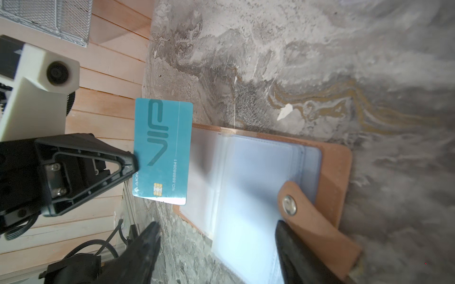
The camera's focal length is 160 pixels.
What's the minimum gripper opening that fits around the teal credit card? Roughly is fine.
Roughly 5 centimeters.
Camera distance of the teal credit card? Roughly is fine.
13 centimeters.
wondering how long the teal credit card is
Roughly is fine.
8 centimeters, roughly.
